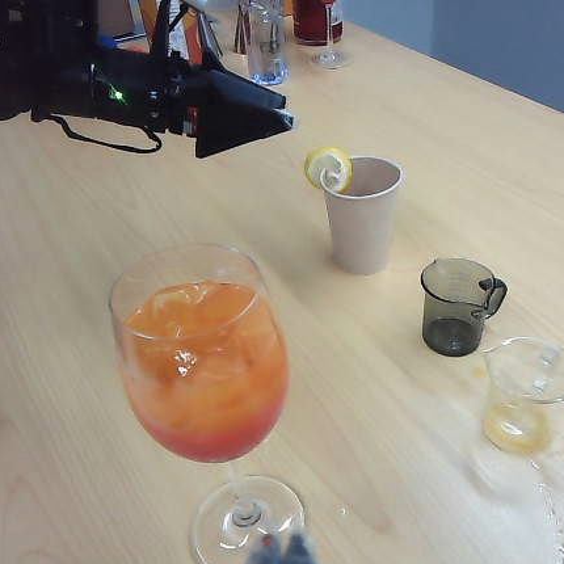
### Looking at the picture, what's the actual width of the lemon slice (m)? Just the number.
0.043

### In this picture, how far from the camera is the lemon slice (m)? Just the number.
0.548

